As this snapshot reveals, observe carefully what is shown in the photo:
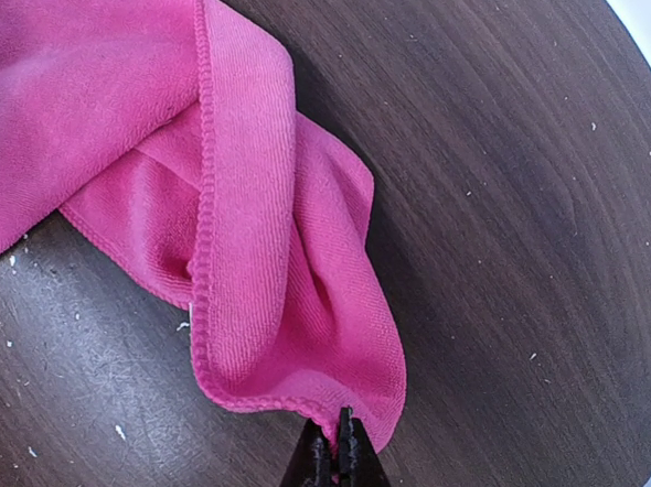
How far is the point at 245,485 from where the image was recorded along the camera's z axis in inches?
6.35

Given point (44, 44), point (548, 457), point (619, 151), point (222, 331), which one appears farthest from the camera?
point (619, 151)

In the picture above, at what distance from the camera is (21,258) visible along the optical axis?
0.488 feet

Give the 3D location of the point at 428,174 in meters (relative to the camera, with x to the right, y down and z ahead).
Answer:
(0.054, -0.036, 0.189)

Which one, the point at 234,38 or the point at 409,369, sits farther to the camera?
the point at 409,369

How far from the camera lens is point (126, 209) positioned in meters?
0.153

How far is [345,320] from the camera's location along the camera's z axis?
15.1 centimetres

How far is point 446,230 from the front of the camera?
189mm

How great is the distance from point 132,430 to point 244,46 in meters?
0.191

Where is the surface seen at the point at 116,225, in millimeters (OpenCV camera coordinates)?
(-95, -8, 153)

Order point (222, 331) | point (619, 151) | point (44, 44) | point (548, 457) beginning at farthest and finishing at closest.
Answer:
point (619, 151)
point (548, 457)
point (44, 44)
point (222, 331)

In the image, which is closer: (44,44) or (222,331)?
(222,331)

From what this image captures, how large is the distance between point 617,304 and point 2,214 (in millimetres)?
382

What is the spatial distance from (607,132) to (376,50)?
192 millimetres

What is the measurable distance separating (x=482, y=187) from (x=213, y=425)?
0.188 meters

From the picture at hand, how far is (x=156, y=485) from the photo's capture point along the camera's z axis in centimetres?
15.3

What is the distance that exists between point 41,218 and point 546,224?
280mm

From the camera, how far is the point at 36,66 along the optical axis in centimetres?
14.1

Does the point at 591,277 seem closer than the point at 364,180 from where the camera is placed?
No

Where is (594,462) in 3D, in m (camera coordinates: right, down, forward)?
(0.205, 0.170, 0.202)

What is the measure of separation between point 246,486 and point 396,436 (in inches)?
3.24

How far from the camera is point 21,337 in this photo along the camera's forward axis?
0.478 feet

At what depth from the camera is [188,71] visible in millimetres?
154
